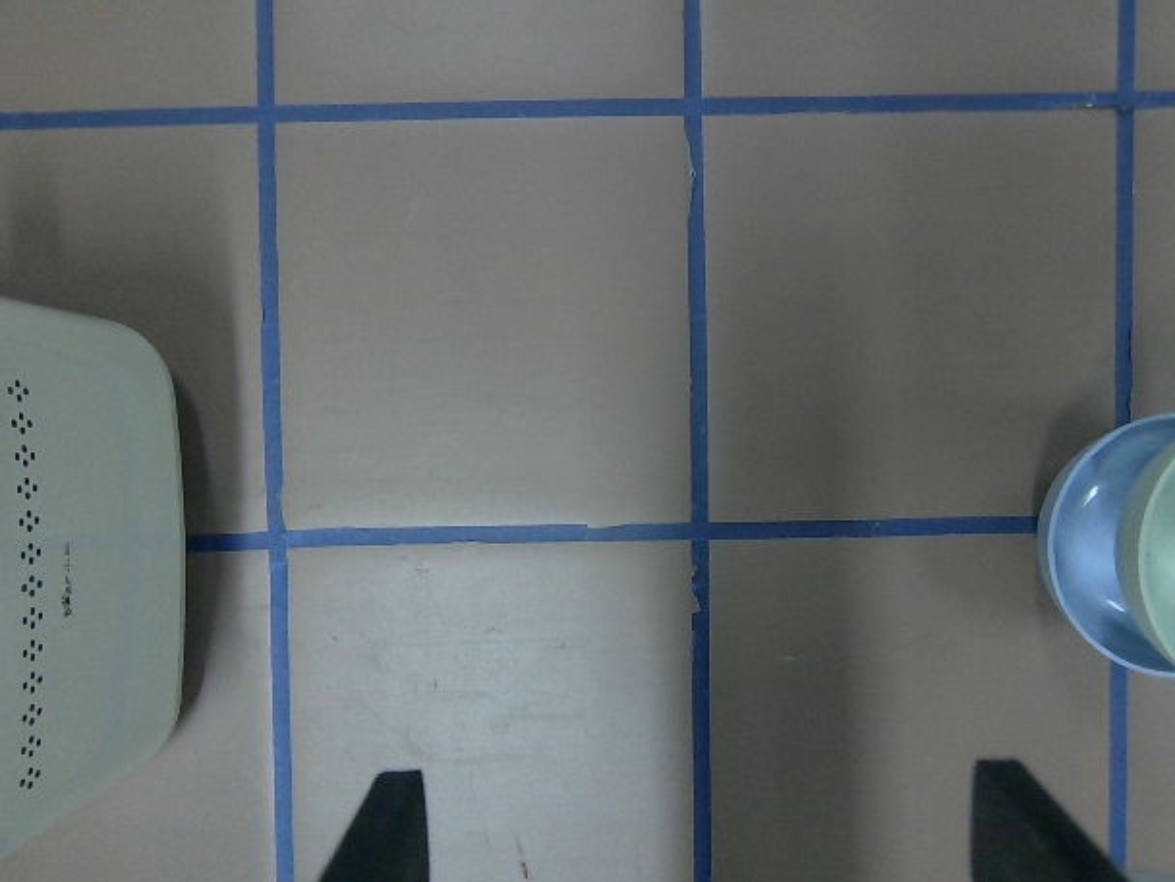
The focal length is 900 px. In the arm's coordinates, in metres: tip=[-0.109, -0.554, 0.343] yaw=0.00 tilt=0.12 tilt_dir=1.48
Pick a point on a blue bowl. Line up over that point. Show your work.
Blue bowl: at (1079, 519)
Where the gripper would land: (644, 570)
Gap right in the picture: about 0.232 m
Gap up in the picture: about 0.027 m
Picture right, in the arm's axes = (cos(yaw), sin(yaw)) = (cos(0.00), sin(0.00)) = (1.000, 0.000)
Picture up, in the arm's axes = (-sin(yaw), cos(yaw)) = (0.000, 1.000)
Move = gap right * picture right + gap up * picture up = 0.232 * (1.000, 0.000) + 0.027 * (0.000, 1.000) = (0.232, 0.027) m
Target = tip + move = (-0.109, -0.554) + (0.232, 0.027) = (0.123, -0.527) m
Distance to move = sqrt(0.232^2 + 0.027^2) = 0.234 m
Lined up to begin with (within 0.02 m)? 0.234 >= 0.02, so no
